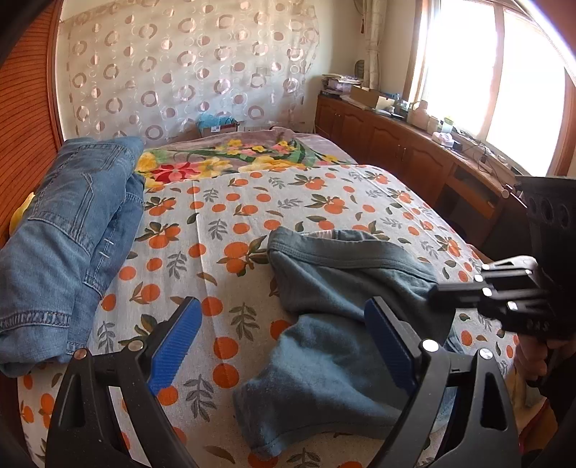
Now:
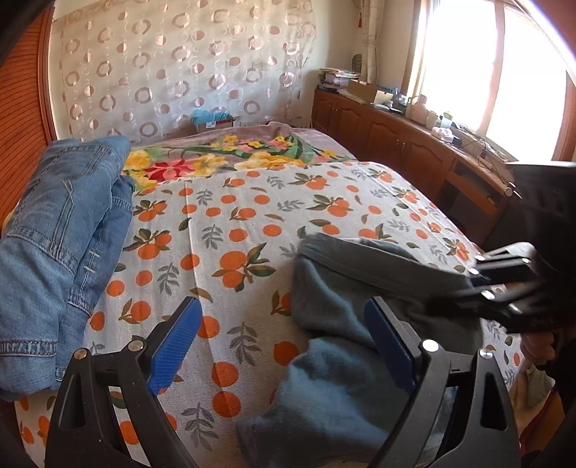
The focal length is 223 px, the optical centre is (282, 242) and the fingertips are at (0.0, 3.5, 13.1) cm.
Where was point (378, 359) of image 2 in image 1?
[363, 331]
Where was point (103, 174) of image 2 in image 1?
[119, 169]
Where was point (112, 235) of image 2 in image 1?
[125, 225]
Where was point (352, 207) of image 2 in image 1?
[347, 205]
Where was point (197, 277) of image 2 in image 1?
[203, 263]
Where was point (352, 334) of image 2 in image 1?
[339, 310]
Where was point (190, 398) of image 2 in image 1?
[193, 370]
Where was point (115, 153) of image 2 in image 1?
[130, 152]
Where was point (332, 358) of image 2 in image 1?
[319, 329]
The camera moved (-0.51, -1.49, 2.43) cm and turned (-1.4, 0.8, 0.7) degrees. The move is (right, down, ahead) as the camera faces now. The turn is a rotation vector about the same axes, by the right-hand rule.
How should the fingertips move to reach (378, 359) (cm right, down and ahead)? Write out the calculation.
Match in image 1: (363, 331)
Lens distortion: too large to triangulate
Depth by eye ≈ 12.7 cm
Right of the camera ≈ 6.6 cm
Down from the camera ≈ 8.1 cm
From the fingertips = (right, down, depth) − fingertips = (6.6, 8.1, 12.7) − (0.0, 3.5, 13.1) = (6.6, 4.6, -0.4) cm
Would closing now pinch that exact spot? no
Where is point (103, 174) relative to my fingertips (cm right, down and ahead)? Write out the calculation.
Match in image 1: (119, 169)
Lens distortion: too large to triangulate
Depth by eye ≈ 16.4 cm
Right of the camera ≈ -18.3 cm
Down from the camera ≈ -6.9 cm
From the fingertips = (right, down, depth) − fingertips = (-18.3, -6.9, 16.4) − (0.0, 3.5, 13.1) = (-18.3, -10.4, 3.3) cm
Would closing now pinch that exact spot? no
